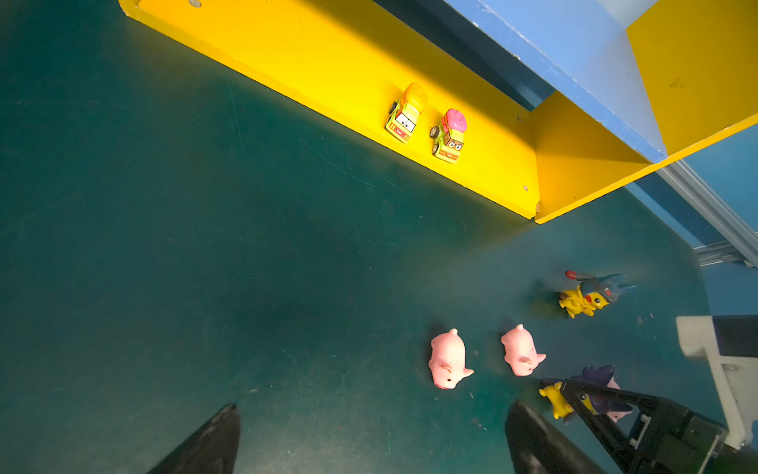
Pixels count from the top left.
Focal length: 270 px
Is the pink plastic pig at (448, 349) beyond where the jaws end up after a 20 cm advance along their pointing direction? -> no
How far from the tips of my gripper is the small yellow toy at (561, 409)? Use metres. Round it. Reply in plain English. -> Distance from the claw tips to the small yellow toy at (561, 409) is estimated at 0.29 m.
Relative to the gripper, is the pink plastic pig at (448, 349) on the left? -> no
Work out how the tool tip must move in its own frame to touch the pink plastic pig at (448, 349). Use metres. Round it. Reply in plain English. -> The TCP reaches the pink plastic pig at (448, 349) after a tool-frame translation of 0.07 m right, 0.09 m down and 0.11 m forward.
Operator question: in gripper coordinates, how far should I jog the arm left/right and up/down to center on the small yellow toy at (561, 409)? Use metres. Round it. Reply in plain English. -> To center the small yellow toy at (561, 409) on the tool axis, the gripper moves 0.20 m right and 0.17 m down.
